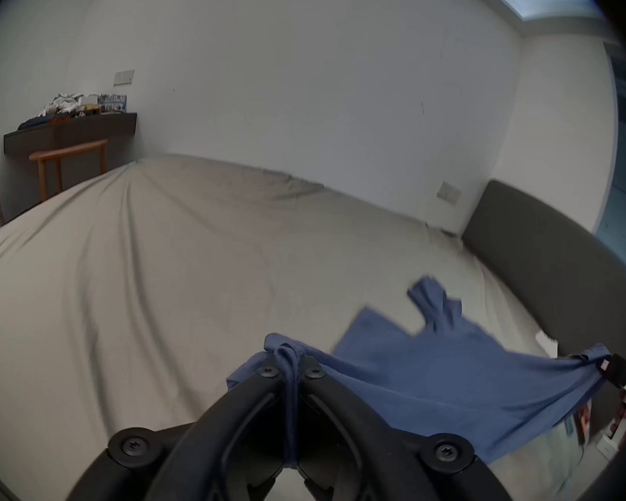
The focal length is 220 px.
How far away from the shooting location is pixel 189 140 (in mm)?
1046

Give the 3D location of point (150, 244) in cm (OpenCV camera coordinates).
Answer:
(-29.2, -1.4, 32.6)

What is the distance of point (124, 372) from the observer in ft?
0.478

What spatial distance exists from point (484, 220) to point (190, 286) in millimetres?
1547

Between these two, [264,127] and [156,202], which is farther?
[264,127]

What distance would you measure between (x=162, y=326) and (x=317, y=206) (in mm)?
625

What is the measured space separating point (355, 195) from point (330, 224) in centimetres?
72.2

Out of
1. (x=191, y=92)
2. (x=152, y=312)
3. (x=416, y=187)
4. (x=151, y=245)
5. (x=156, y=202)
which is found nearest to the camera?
(x=152, y=312)

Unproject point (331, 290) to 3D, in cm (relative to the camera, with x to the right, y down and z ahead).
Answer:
(3.2, 6.8, 37.6)

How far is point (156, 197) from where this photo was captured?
49.0 cm

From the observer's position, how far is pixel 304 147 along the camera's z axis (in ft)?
3.706

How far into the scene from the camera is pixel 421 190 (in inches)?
49.99

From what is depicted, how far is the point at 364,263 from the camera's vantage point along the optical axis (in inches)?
19.54

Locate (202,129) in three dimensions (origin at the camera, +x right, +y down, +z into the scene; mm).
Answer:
(-606, -692, 1026)

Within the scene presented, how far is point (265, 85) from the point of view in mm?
931

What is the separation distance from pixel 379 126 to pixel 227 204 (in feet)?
3.179

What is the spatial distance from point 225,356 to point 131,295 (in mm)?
161

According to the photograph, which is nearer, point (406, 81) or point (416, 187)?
point (406, 81)

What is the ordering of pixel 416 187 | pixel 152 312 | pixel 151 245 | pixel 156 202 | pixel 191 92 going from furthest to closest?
pixel 416 187, pixel 191 92, pixel 156 202, pixel 151 245, pixel 152 312

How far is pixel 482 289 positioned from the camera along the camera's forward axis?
0.596m

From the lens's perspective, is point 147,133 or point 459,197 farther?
point 459,197

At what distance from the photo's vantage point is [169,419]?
0.432ft

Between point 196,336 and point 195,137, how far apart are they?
48.73 inches
